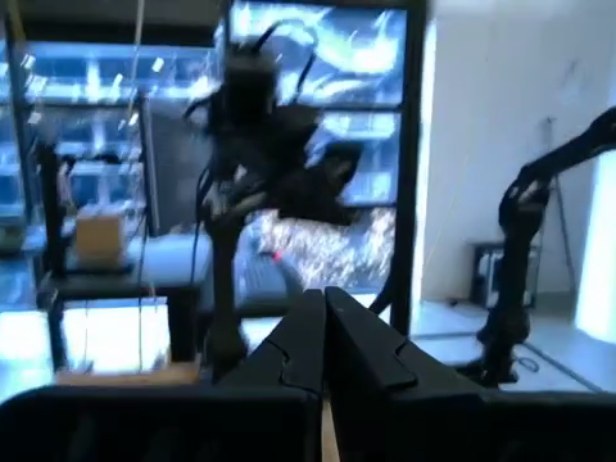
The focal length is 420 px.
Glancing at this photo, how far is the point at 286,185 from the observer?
0.43 meters

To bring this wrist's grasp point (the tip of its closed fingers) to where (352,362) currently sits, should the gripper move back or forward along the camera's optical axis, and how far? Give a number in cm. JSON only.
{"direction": "back", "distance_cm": 3.3}

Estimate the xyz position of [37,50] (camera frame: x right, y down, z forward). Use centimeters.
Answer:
(-195.3, -130.4, 288.3)

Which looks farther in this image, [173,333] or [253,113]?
[173,333]

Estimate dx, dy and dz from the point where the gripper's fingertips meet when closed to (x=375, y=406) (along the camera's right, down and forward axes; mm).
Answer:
(6, 7, -45)

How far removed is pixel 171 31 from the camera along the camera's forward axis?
3006mm

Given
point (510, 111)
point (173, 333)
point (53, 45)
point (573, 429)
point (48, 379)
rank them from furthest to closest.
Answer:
point (510, 111) > point (53, 45) > point (48, 379) > point (173, 333) > point (573, 429)

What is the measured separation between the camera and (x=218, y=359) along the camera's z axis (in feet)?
2.52

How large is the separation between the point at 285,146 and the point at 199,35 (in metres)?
3.05

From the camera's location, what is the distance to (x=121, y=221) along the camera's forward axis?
4.232ft

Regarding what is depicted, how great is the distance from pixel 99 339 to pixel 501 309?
2299 millimetres

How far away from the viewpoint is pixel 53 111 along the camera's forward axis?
9.642 ft

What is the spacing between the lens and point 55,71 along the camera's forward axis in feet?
9.67

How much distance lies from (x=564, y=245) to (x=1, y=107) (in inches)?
176.71

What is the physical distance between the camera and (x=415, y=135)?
0.78 metres

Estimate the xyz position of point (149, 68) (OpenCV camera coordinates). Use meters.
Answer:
(-1.189, -1.214, 3.044)

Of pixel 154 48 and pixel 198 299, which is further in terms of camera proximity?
pixel 154 48

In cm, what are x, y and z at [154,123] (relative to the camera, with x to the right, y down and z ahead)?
(-38.7, -26.9, 102.5)

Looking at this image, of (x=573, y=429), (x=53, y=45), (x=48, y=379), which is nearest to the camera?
(x=573, y=429)

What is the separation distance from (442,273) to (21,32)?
3647 mm

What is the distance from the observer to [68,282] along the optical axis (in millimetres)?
1131

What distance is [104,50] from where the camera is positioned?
9.807 feet

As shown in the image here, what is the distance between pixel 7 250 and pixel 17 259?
0.06m

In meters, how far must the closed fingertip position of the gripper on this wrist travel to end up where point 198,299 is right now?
1.11

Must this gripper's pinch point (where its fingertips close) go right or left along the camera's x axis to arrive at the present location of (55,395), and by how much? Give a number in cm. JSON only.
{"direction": "left", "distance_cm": 2.6}

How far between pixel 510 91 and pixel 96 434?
146.31 inches

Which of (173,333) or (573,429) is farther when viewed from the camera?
(173,333)
